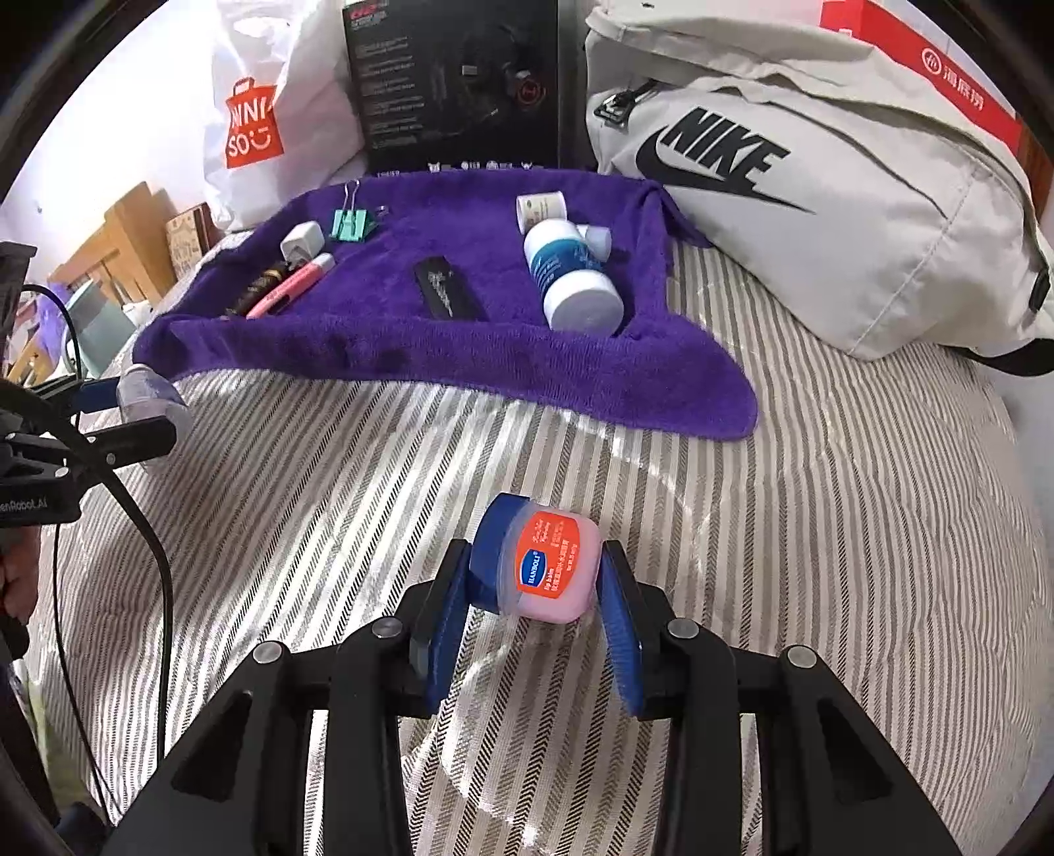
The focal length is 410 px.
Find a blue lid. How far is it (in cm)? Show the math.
Position in the image: (492, 530)
Edges: (478, 607), (509, 493)
Span in pixels = √((509 − 478)² + (607 − 493)²) = 118 px
True span ≈ 3.5 cm
Depth = focal length × true span / span in pixels = 410 × 3.5 / 118 = 12.2 cm
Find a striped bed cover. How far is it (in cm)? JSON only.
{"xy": [873, 527], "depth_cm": 13.7}
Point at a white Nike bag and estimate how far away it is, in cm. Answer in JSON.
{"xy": [832, 182], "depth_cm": 13.9}
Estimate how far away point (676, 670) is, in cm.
6.9
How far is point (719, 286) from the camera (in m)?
0.233
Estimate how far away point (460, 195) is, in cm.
28.5
